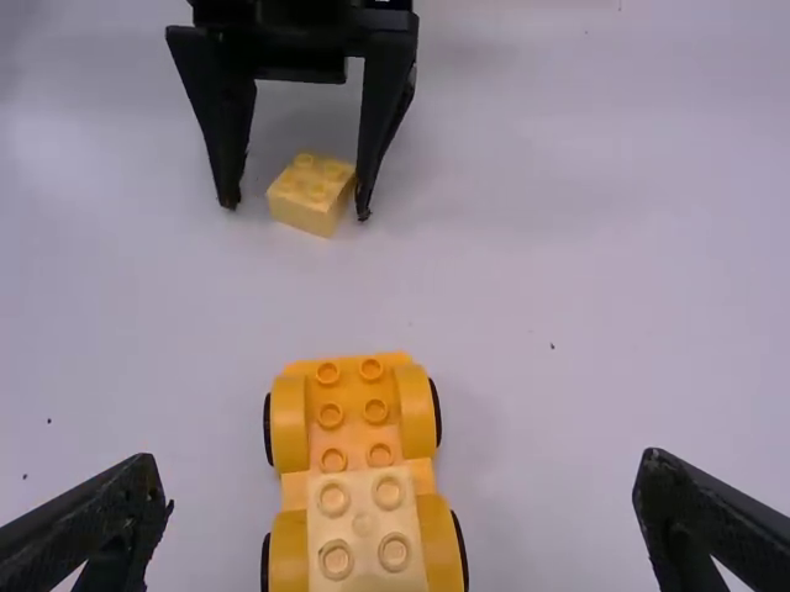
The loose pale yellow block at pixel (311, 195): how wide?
3.6 cm

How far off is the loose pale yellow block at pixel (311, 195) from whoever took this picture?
23.1 cm

